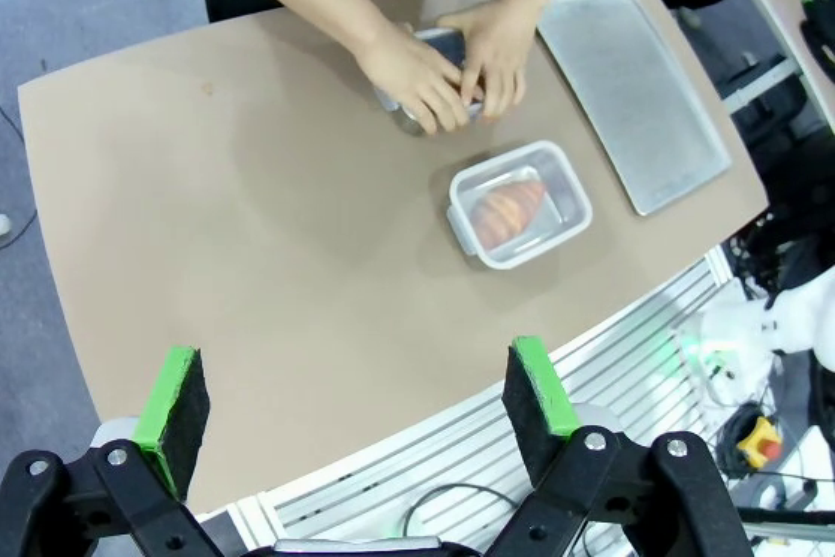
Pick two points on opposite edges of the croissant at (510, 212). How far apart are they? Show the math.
True span ≈ 6.5 cm
Endpoints: (497, 188), (521, 231)
Span in the image = sqrt((521 - 497)^2 + (231 - 188)^2) = 49 px
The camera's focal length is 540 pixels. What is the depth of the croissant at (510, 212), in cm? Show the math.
Depth = focal length * true span / span in the image = 540 * 6.5 / 49 = 71.6 cm
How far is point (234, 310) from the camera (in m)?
0.613
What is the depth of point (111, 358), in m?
0.565
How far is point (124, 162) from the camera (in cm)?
63.7
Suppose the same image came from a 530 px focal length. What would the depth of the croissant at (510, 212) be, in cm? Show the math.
Depth = focal length * true span / span in the image = 530 * 6.5 / 49 = 70.3 cm
